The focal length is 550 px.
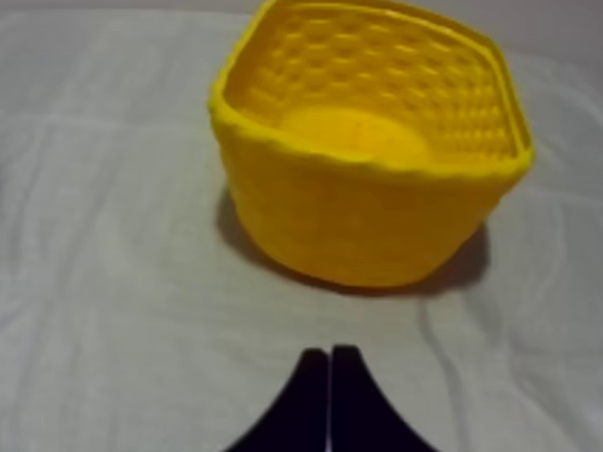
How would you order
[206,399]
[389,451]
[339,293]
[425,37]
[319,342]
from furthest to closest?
1. [425,37]
2. [339,293]
3. [319,342]
4. [206,399]
5. [389,451]

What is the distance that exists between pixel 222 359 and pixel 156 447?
0.207 ft

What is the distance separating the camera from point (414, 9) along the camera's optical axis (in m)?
0.406

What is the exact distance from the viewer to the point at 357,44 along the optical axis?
42.8 centimetres

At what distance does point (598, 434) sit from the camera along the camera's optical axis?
27.1cm

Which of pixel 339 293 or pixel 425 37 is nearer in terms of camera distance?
pixel 339 293

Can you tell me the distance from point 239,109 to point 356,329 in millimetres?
157

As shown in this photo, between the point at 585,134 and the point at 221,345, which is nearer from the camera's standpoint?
the point at 221,345

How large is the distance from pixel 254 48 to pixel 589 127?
369 millimetres

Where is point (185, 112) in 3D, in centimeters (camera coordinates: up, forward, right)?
(9.6, 45.1, -9.9)

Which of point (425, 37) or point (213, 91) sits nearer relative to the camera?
point (213, 91)

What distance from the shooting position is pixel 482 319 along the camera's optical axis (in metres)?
0.328

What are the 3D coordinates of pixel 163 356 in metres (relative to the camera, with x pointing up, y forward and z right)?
(-0.071, 0.290, -0.077)

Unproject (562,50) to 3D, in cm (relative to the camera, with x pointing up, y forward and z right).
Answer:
(22.7, 61.6, 32.8)

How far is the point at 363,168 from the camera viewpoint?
0.836 ft

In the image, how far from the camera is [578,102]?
1.808ft

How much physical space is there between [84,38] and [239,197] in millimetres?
353

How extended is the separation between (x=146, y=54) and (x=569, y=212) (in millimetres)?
423

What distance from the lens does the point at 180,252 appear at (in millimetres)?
343

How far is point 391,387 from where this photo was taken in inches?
11.39

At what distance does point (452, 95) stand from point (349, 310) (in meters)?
0.204

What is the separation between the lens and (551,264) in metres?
0.368

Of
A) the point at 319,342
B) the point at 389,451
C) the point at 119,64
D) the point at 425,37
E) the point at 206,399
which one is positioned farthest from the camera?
the point at 119,64
